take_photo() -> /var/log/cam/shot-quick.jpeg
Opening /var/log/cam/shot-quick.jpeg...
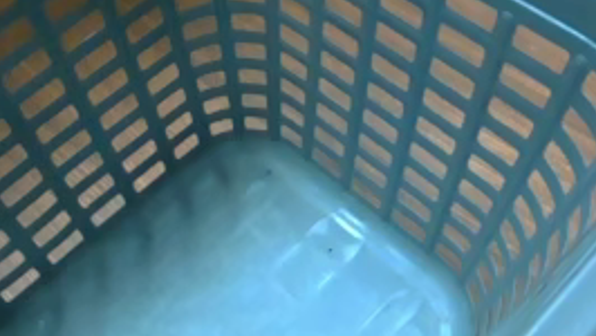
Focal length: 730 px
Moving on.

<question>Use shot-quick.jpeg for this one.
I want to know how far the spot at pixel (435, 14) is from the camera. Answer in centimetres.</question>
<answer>Maybe 33.5 cm.</answer>
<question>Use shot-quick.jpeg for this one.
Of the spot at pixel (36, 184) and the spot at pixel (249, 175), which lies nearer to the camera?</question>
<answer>The spot at pixel (36, 184).</answer>
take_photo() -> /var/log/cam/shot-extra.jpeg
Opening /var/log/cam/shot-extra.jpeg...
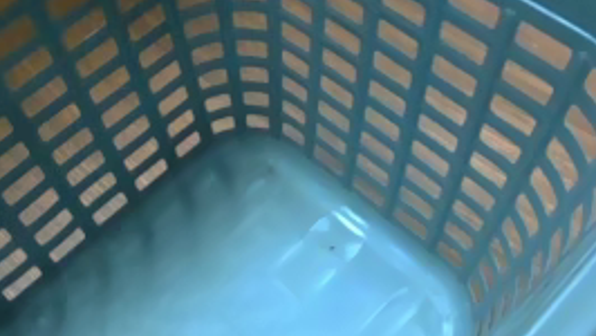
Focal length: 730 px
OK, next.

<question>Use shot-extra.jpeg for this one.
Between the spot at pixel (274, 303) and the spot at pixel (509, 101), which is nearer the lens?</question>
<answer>Looks like the spot at pixel (509, 101).</answer>
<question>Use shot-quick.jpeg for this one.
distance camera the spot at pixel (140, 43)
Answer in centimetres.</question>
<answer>The camera is 41.9 cm from the spot at pixel (140, 43).</answer>
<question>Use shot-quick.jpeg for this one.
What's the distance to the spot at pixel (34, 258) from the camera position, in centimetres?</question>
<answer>45.0 cm from the camera.</answer>
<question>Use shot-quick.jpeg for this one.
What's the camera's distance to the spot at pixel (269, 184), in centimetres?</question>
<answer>Roughly 51.5 cm from the viewpoint.</answer>
